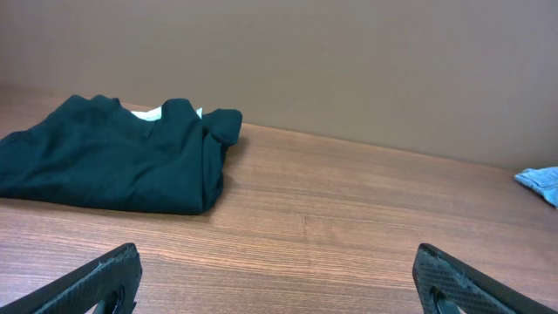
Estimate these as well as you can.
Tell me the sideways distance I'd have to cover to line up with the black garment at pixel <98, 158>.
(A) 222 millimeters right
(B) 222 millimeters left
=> B
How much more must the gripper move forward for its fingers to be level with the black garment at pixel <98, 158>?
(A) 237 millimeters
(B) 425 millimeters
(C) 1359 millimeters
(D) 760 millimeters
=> A
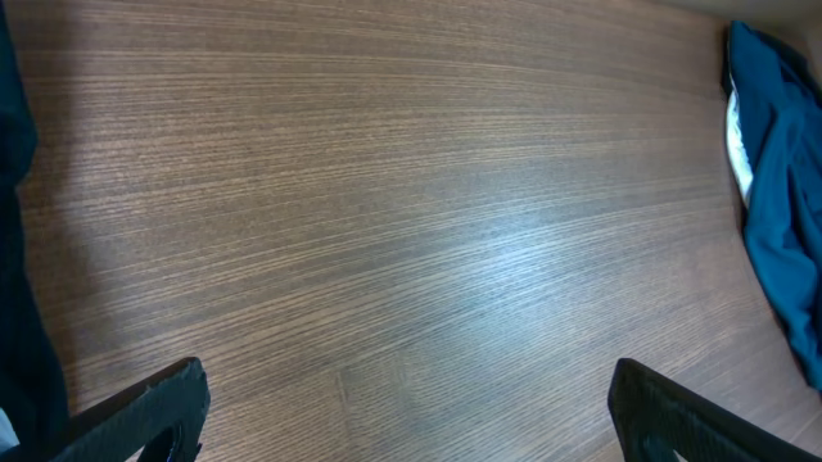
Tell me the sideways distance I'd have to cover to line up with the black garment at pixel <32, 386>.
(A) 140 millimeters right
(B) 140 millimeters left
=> B
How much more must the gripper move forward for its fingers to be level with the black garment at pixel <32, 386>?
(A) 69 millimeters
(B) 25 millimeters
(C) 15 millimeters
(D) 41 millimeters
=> D
